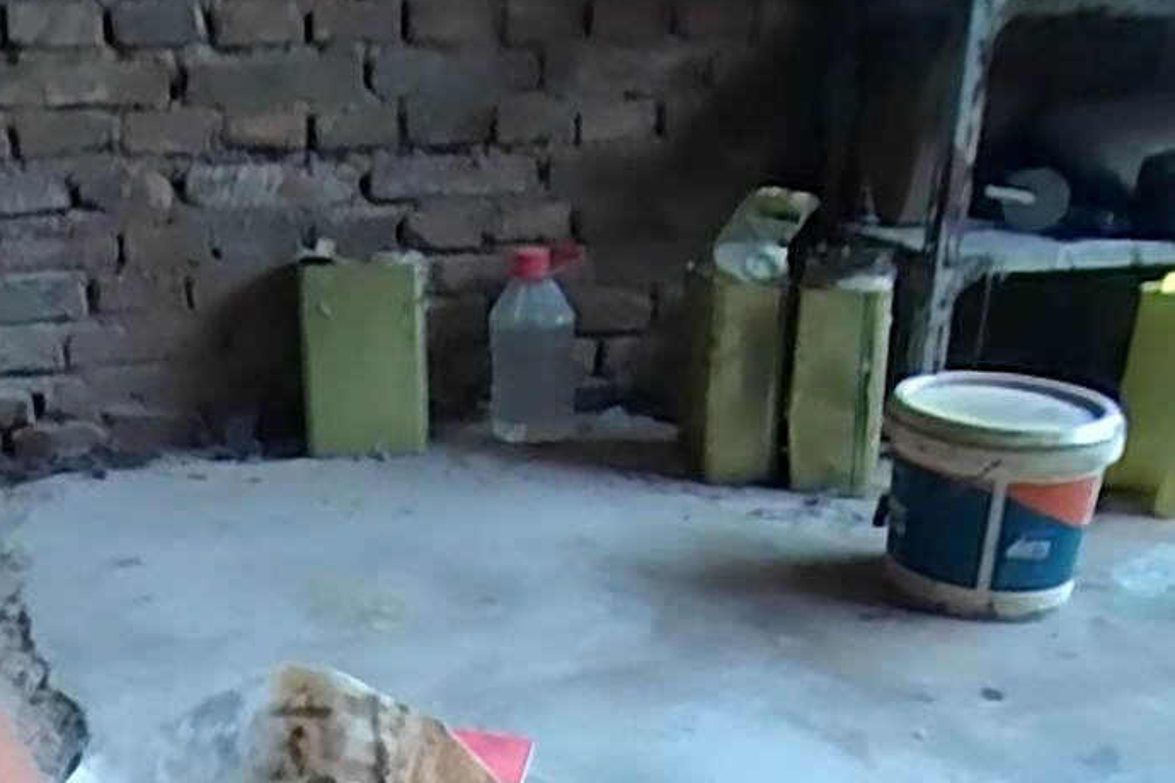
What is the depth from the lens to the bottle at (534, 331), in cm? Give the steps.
Edge pixels: (537, 244), (527, 443)
Actual size parallel to the image plane ≈ 29.5 cm
Size in pixels = sqrt((537 - 527)^2 + (443 - 244)^2) = 199 px
Focal length ≈ 1190 px
Distance = focal length * actual size / size in pixels = 1190 * 29.5 / 199 = 176.4 cm
